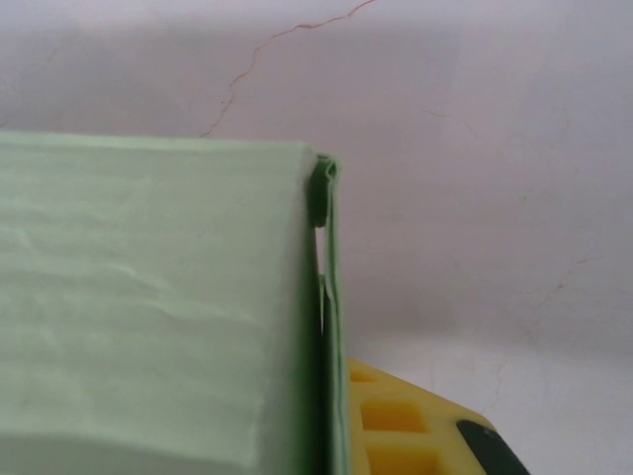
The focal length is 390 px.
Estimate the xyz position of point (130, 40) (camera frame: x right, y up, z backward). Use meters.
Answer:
(-0.105, 0.112, -0.218)

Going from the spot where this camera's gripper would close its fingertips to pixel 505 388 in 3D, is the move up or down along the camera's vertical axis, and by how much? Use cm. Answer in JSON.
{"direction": "down", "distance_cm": 2.3}

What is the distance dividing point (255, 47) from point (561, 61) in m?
0.14

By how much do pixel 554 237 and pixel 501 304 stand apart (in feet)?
0.11

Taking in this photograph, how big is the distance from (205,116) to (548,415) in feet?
0.65

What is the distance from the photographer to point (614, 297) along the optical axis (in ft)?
0.46

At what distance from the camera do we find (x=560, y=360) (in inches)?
5.55

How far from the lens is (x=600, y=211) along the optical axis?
0.481ft

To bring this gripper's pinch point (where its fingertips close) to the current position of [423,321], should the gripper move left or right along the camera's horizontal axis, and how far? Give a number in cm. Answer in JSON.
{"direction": "right", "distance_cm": 4.2}

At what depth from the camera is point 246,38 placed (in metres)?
0.20

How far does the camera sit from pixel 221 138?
19.2cm

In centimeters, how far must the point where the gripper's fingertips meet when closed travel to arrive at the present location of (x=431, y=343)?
7.4

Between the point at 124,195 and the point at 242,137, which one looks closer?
the point at 124,195

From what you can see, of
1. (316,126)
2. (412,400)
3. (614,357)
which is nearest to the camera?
(412,400)

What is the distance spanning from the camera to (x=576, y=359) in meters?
0.14

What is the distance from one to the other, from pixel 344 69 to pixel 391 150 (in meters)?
0.05

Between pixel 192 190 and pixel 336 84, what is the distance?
0.08 m

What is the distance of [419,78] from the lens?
0.569ft

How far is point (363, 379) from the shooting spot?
79mm

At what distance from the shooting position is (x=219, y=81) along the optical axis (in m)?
0.20

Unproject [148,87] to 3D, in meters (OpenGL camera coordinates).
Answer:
(-0.090, 0.081, -0.209)

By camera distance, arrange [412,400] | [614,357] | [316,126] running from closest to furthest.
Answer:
[412,400]
[614,357]
[316,126]

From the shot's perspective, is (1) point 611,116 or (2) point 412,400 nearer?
(2) point 412,400

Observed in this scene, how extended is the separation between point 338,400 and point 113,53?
0.766 feet

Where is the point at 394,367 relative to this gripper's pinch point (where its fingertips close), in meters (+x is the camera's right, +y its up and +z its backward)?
(0.030, -0.018, -0.060)

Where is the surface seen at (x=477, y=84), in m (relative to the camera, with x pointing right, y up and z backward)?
(0.070, 0.066, -0.167)

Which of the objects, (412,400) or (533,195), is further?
(533,195)
